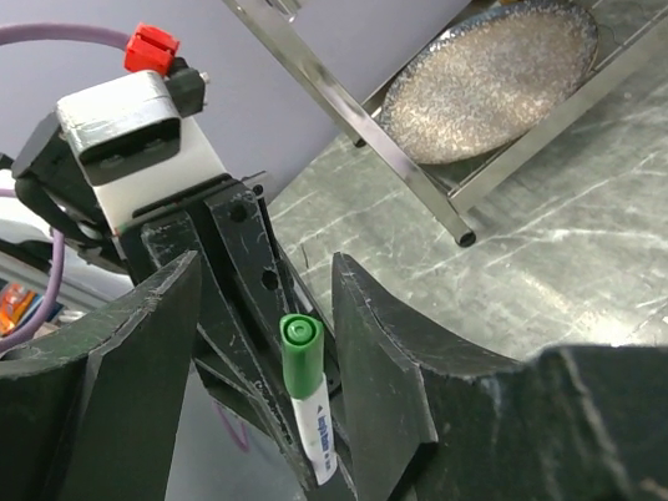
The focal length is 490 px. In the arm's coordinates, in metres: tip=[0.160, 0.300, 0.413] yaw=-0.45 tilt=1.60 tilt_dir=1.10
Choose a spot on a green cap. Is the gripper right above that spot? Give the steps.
Green cap: pixel (303, 360)
Spot straight below the gripper: (593, 494)
Error right in the picture ~ 0.004 m
Error up in the picture ~ -0.027 m (measured in the arm's xy plane; from this camera angle, the point appears above the landing spot)
Picture right, in the arm's axes = (cos(yaw), sin(yaw)) = (cos(-0.45), sin(-0.45)) = (0.900, -0.435)
Picture up, in the arm's axes = (-sin(yaw), cos(yaw)) = (0.435, 0.900)
Move = error right * picture right + error up * picture up = 0.004 * (0.900, -0.435) + (-0.027) * (0.435, 0.900) = (-0.008, -0.026) m
Goal = tip + move = (0.160, 0.300) + (-0.008, -0.026) = (0.152, 0.274) m
Length of the move = sqrt((-0.008)**2 + (-0.026)**2) = 0.027 m
Lined up (within 0.02 m)? 0.027 >= 0.02, so no
